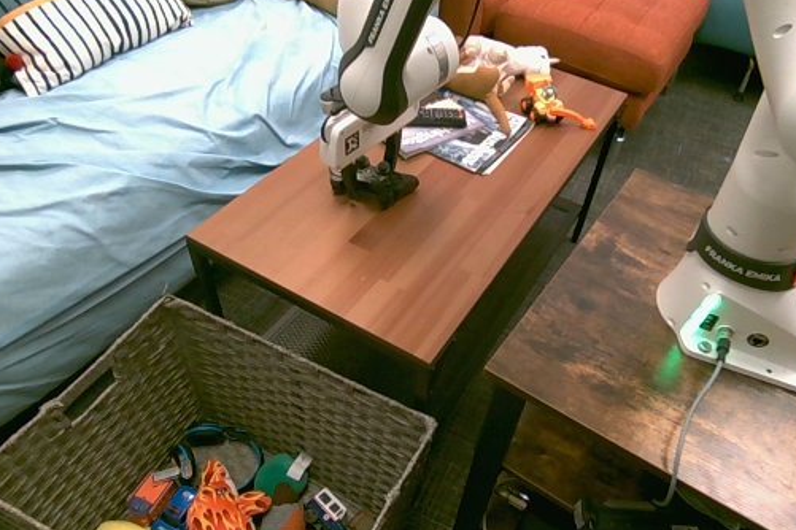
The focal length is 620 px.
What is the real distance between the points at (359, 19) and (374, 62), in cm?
11.0
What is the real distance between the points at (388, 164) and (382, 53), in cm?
35.6
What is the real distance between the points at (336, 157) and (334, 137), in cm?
3.4
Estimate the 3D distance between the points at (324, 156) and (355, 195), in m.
0.120
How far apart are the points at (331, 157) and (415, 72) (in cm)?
22.7
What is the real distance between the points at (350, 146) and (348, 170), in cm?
5.9
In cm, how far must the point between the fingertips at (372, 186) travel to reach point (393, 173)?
4.4
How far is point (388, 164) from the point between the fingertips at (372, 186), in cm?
4.8
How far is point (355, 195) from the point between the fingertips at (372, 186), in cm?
4.9
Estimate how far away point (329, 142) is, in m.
0.911
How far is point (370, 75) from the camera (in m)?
0.750
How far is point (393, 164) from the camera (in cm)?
107.2
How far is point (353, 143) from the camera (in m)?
0.939
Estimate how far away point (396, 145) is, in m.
1.050
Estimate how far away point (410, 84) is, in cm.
75.6
